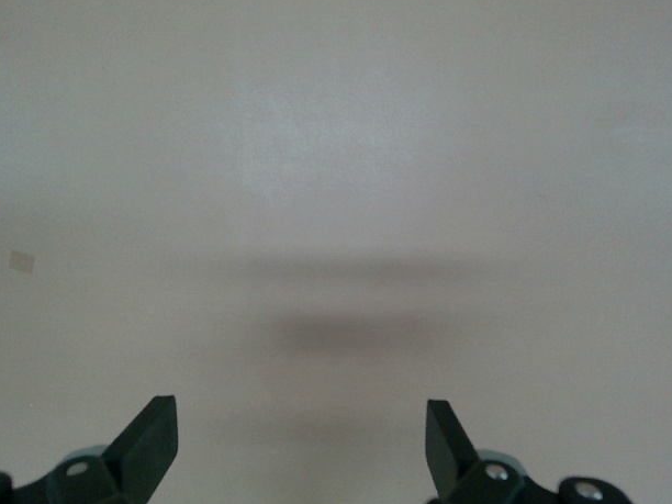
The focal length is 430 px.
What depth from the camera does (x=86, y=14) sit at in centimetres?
48.9

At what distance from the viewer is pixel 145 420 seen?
0.13 meters

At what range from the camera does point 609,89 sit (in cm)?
50.8

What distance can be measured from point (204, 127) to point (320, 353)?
315mm

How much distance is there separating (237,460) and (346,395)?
0.571 ft

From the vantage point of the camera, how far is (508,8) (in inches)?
19.43

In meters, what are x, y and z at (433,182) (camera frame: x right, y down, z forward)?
(0.119, -0.085, 0.522)

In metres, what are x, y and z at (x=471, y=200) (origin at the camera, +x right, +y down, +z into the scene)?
(0.167, -0.064, 0.525)

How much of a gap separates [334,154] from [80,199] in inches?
12.51

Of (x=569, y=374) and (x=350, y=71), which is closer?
(x=350, y=71)

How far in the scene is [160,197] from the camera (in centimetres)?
52.0

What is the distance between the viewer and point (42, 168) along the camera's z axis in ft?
1.68

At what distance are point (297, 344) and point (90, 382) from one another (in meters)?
0.28

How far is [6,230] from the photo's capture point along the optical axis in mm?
523

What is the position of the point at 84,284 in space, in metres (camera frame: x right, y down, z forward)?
(-0.320, 0.042, 0.534)

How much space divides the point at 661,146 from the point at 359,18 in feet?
1.31

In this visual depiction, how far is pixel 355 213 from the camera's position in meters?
0.53

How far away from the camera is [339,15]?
49.3cm

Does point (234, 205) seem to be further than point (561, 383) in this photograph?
No

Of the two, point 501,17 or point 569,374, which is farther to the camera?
point 569,374

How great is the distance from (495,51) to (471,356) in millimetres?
378
